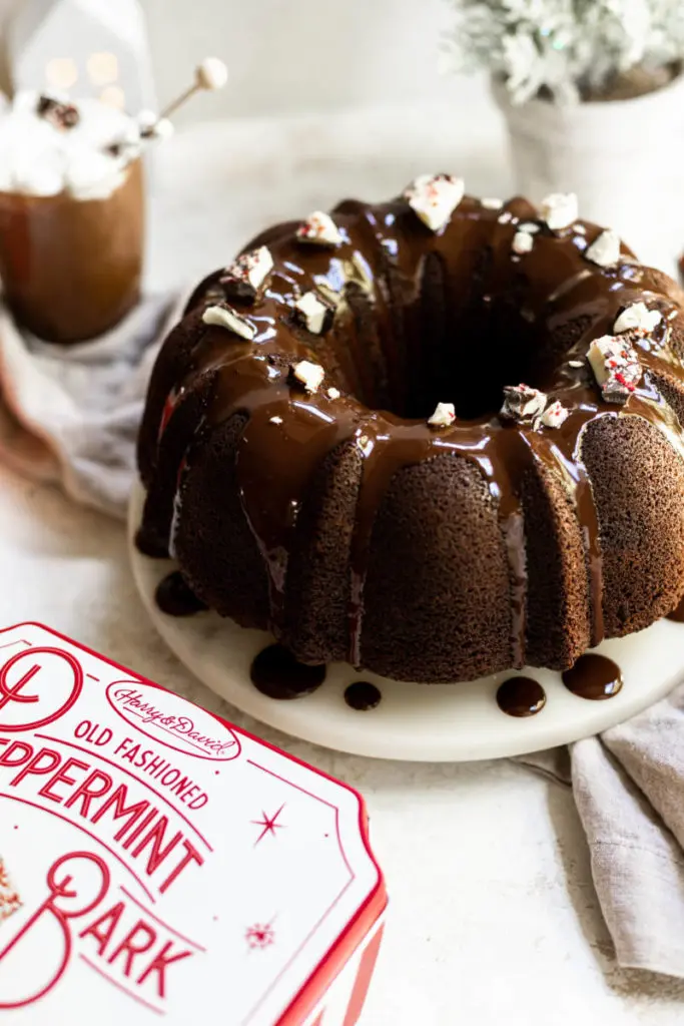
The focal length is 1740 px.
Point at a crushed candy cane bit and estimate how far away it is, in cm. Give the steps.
Pixel: (614, 367)
Edge pixels: (605, 335), (625, 401)
Apparent span = √((625 - 605)² + (401 - 335)²) = 69 px
True span ≈ 2.6 cm
Distance from the camera = focal length × true span / apparent span = 1740 × 2.6 / 69 = 65.6 cm
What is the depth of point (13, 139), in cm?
79.9
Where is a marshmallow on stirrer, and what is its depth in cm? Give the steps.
Pixel: (201, 83)
Edge pixels: (141, 134), (223, 64)
Apparent span = √((223 - 141)² + (134 - 64)²) = 108 px
True span ≈ 4.9 cm
Distance from the camera = focal length × true span / apparent span = 1740 × 4.9 / 108 = 78.9 cm
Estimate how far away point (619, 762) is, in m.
0.667
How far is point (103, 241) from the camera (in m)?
0.827
